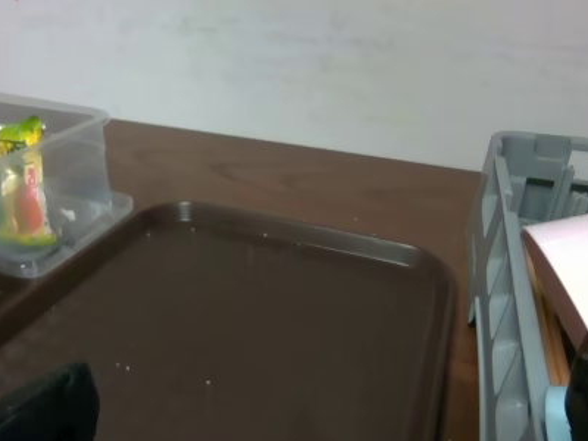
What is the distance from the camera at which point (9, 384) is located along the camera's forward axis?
0.994 ft

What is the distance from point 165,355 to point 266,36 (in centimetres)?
42.3

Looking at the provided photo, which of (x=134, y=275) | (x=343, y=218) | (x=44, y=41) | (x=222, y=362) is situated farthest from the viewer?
(x=44, y=41)

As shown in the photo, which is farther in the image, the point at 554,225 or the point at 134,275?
the point at 134,275

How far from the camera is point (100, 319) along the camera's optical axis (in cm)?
35.2

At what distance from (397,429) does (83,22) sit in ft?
2.211

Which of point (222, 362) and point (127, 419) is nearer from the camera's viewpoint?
point (127, 419)

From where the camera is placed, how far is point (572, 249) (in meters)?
0.227

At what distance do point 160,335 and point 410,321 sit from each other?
180 mm

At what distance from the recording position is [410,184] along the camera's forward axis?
0.552 metres

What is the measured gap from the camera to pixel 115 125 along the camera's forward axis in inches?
27.94

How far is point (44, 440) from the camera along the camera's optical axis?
0.082 m

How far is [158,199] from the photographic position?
1.702 feet

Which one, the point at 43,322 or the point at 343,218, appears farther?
the point at 343,218

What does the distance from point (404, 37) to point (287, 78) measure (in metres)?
0.156

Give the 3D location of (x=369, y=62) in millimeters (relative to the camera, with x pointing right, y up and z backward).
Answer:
(91, 188, -566)

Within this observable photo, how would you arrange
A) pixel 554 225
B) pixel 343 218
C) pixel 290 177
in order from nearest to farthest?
pixel 554 225 → pixel 343 218 → pixel 290 177

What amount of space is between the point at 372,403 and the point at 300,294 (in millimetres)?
113

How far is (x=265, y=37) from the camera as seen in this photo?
59.7cm

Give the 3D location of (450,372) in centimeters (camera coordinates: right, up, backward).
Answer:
(10.3, -10.0, -30.5)

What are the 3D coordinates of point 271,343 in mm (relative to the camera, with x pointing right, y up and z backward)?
(-15, -85, -331)

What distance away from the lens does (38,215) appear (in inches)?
16.12

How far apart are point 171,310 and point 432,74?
15.48 inches
